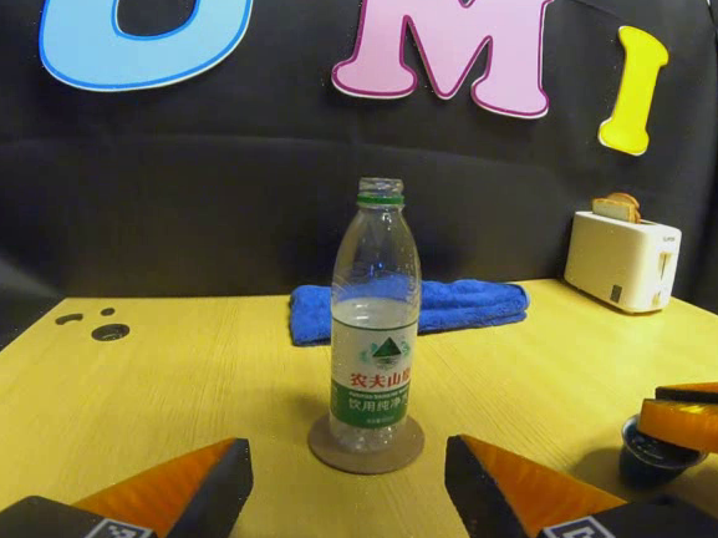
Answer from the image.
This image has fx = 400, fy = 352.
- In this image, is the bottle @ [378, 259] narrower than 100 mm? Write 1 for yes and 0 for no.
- 1
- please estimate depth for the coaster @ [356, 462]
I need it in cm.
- 27.0 cm
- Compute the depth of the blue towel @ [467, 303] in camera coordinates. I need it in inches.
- 21.4 in
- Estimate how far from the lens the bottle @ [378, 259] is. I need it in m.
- 0.243 m
